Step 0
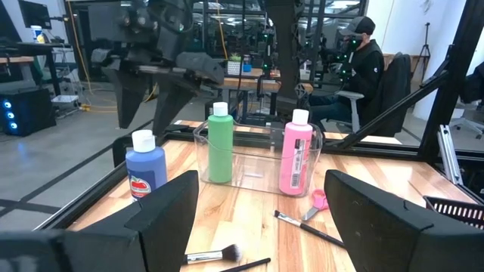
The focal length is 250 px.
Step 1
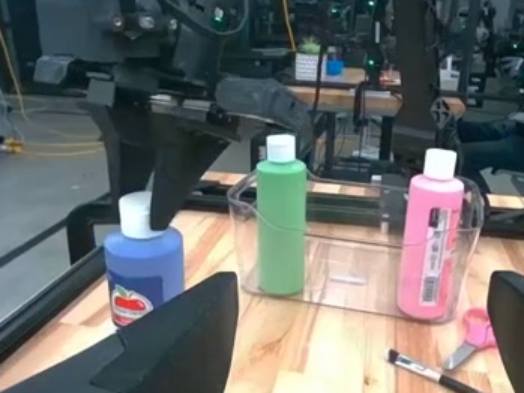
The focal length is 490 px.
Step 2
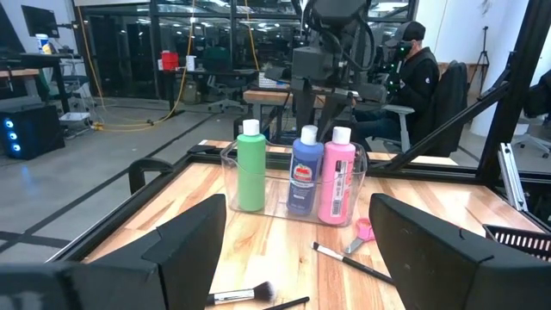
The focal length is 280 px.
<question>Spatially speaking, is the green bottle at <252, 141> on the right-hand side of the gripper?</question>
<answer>No.</answer>
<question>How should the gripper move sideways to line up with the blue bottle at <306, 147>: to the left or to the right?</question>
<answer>Right.</answer>
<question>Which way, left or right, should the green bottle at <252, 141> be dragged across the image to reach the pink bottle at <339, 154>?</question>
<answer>Right.</answer>
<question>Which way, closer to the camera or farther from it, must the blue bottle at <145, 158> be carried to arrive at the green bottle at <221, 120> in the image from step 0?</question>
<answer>Farther.</answer>
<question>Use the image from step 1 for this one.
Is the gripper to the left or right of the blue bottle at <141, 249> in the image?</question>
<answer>Right.</answer>
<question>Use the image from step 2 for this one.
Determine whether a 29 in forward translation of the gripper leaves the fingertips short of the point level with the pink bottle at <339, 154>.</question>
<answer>No.</answer>
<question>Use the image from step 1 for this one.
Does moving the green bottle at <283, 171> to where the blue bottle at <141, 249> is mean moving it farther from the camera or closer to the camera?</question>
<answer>Closer.</answer>
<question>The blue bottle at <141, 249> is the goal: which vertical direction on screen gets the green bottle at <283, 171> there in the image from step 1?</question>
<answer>Down.</answer>
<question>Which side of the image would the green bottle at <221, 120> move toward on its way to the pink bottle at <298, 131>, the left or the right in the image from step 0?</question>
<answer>Right.</answer>
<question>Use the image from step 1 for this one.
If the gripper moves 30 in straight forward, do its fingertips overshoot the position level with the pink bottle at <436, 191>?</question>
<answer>Yes.</answer>
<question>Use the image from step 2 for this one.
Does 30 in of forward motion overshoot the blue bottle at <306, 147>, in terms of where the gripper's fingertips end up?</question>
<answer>Yes.</answer>
